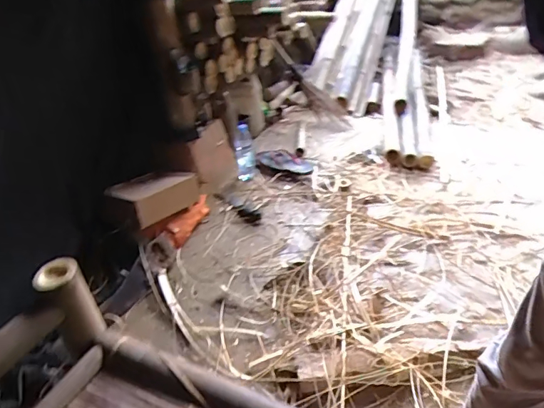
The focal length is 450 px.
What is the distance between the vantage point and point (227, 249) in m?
1.541

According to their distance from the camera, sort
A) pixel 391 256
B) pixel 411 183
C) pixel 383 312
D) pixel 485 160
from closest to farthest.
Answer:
pixel 383 312
pixel 391 256
pixel 411 183
pixel 485 160

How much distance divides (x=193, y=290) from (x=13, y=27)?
2.846 feet

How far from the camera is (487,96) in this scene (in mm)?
2543

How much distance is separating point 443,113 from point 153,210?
1.613 meters

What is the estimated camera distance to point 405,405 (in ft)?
3.507

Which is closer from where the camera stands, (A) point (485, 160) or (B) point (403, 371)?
(B) point (403, 371)

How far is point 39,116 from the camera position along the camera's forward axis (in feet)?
4.442

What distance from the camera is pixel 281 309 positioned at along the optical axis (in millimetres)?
1308

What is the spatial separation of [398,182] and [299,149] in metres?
0.477

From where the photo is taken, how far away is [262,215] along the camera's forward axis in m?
1.680

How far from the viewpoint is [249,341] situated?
4.030 ft

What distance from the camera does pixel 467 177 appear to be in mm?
1865

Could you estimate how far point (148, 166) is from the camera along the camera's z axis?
1.650 m

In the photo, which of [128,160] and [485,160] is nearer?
[128,160]

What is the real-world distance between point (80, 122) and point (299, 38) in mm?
1418

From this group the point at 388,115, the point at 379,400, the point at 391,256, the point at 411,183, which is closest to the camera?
the point at 379,400

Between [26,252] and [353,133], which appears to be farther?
[353,133]

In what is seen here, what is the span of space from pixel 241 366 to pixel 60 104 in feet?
3.069

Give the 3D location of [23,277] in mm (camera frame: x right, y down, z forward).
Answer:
(-729, 214, 1331)

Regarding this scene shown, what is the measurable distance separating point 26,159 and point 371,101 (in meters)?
1.792

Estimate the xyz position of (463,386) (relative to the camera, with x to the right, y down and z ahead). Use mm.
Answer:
(455, 433, 1077)

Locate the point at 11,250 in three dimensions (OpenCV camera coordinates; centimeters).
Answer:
(-74.8, 13.2, 130.4)
